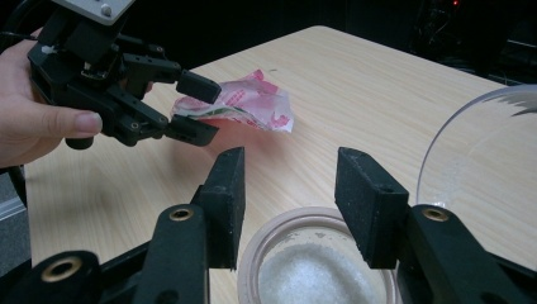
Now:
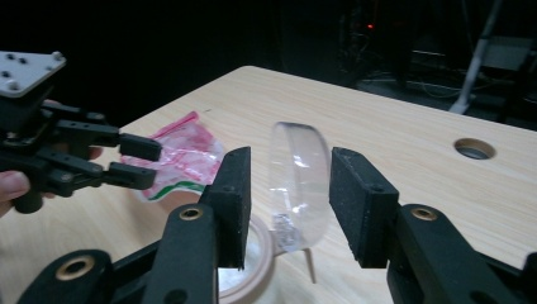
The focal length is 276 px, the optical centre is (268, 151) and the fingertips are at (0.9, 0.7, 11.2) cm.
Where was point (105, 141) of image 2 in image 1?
[165, 77]
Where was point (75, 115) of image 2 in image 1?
[138, 47]
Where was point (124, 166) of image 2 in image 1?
[188, 120]
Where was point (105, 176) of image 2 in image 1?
[169, 129]
